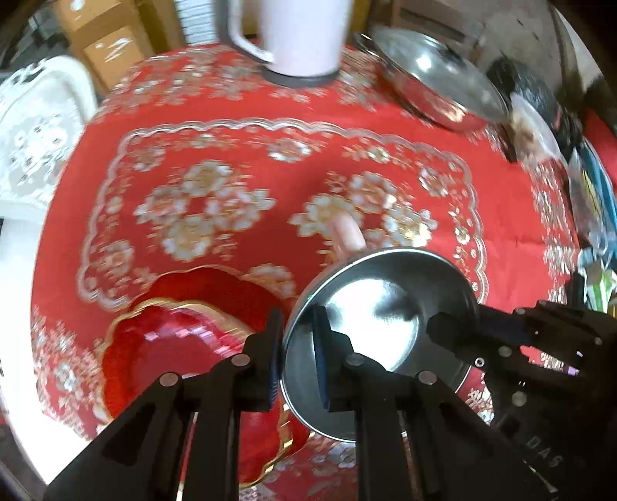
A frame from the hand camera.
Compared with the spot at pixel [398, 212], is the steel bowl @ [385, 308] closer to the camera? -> Yes.
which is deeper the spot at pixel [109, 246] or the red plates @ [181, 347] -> Probably the spot at pixel [109, 246].
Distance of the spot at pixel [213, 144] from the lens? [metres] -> Close to 0.278 m.
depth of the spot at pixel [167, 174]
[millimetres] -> The spot at pixel [167, 174] sits about 266 mm away.
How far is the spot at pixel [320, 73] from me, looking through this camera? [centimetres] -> Depth: 29.5 cm.
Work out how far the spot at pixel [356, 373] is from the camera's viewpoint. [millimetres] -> I'd say 70 mm.
